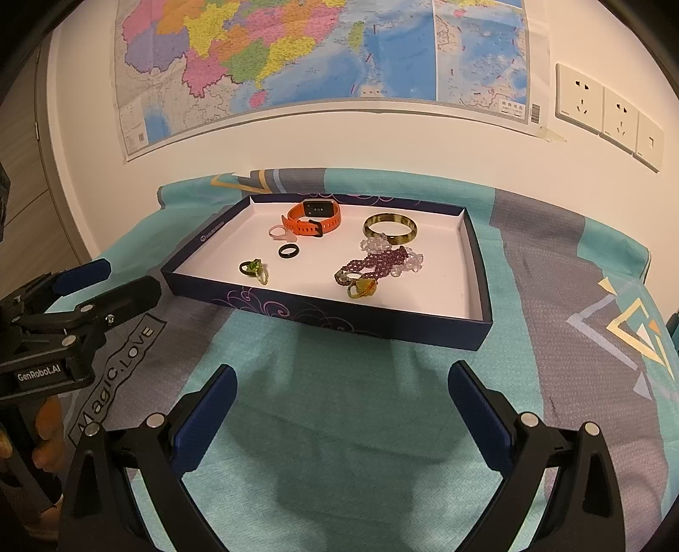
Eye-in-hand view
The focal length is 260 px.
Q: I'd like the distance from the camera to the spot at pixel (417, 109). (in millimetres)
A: About 279 mm.
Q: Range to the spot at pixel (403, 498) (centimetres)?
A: About 10.3 cm.
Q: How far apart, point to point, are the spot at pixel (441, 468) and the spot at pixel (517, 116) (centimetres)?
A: About 40.2 cm.
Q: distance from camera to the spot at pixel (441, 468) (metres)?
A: About 0.113 m.
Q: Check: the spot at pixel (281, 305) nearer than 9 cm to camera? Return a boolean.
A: False
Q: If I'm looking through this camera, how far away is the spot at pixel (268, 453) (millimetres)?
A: About 126 mm.
